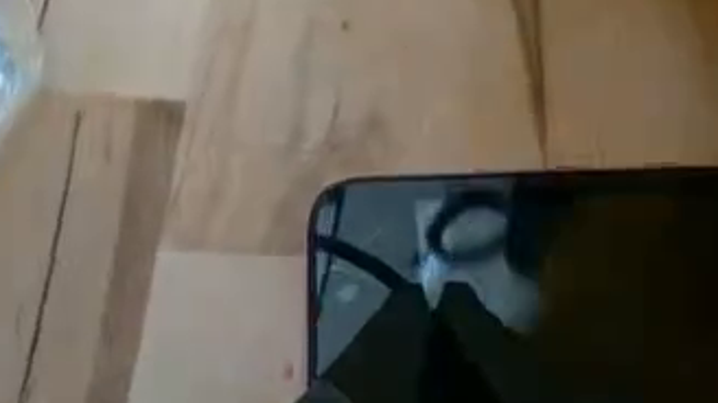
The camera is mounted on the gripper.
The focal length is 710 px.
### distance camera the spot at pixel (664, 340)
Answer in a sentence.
The distance from the camera to the spot at pixel (664, 340) is 116mm.

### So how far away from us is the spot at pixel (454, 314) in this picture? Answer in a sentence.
The spot at pixel (454, 314) lies at roughly 94mm from the camera.

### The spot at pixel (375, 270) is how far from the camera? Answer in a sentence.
The camera depth at the spot at pixel (375, 270) is 123mm.

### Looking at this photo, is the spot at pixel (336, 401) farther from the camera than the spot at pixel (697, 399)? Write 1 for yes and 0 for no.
0

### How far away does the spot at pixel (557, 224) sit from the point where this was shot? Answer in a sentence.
In this image, the depth of the spot at pixel (557, 224) is roughly 124mm.

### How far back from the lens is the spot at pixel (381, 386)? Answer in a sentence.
The estimated depth of the spot at pixel (381, 386) from the camera is 72mm.

